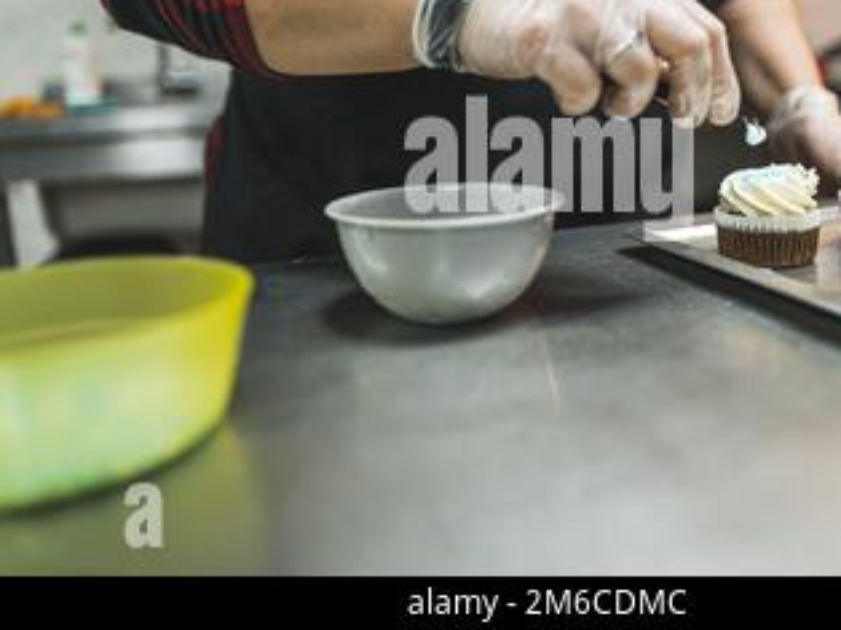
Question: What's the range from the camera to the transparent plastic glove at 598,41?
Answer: 61.8 cm

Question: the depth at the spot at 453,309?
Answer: 62.6 cm

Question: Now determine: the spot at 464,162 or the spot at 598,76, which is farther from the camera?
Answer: The spot at 464,162

